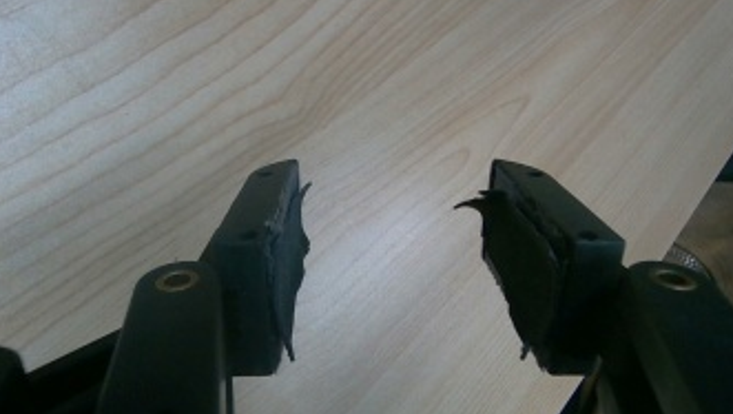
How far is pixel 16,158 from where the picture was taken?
Maybe 144 millimetres.
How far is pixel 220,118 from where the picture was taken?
Maybe 173 millimetres.
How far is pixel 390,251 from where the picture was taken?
Maybe 198 millimetres.
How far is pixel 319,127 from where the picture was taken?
Maybe 189 millimetres.
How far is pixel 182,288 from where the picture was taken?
Maybe 73 millimetres.
